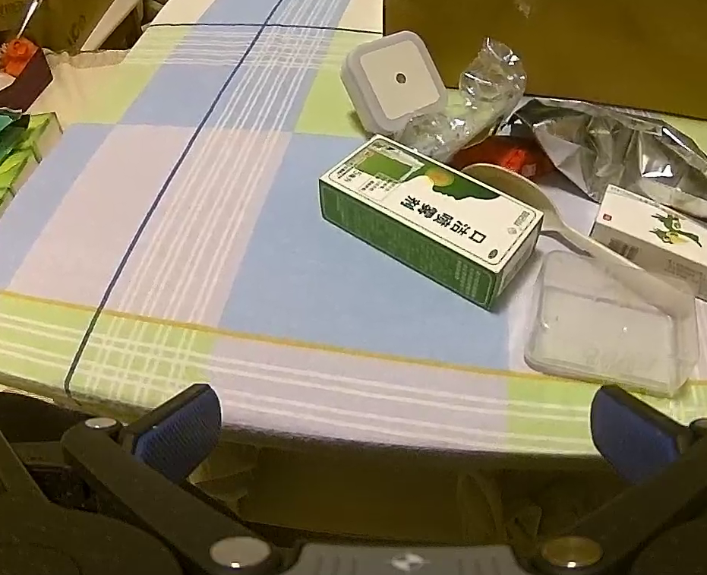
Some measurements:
I'm wondering how far the surface at column 631, row 231 is from the foil bag near column 639, row 157. I need it in meters. No need to be exact. Number only. 0.05
I want the depth gap: how far behind the foil bag near column 639, row 157 is the surface at column 334, row 104 (meters)? No need to be exact. Number only. 0.10
From this vantage point, how far off is the surface at column 694, row 153 (meters)? No need to be exact. Number only. 0.27
how far is it the surface at column 694, row 153 to the surface at column 543, row 15
I need it in meters. No need to be exact. Number only. 0.15
Which is closer: the surface at column 631, row 231, the surface at column 543, row 15? surface at column 631, row 231
Camera distance of the surface at column 127, row 116 (meters)? No need to be exact. Number only. 0.40
In the actual world, the surface at column 227, row 146 is how far from the surface at column 334, row 104 (meters)? No need to be exact. Number only. 0.09
Hey, which is nearer the camera, the surface at column 363, row 282 or the surface at column 227, row 146? surface at column 363, row 282
